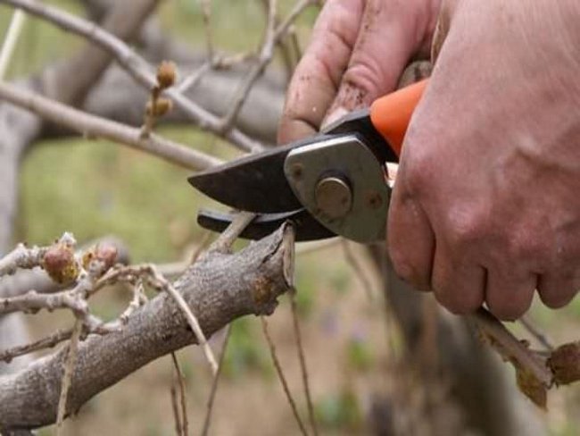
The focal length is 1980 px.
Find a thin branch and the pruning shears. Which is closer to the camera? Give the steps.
Thin branch: at (68, 373), depth ≈ 75.4 cm
Pruning shears: at (319, 177), depth ≈ 89.2 cm
Compare the depths: 75.4 < 89.2
Closer: thin branch
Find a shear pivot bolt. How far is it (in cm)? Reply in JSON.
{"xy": [334, 197], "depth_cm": 89.9}
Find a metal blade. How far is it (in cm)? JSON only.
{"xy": [252, 181], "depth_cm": 90.2}
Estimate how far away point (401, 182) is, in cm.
85.1
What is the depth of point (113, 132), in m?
1.09
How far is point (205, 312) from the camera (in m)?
0.80
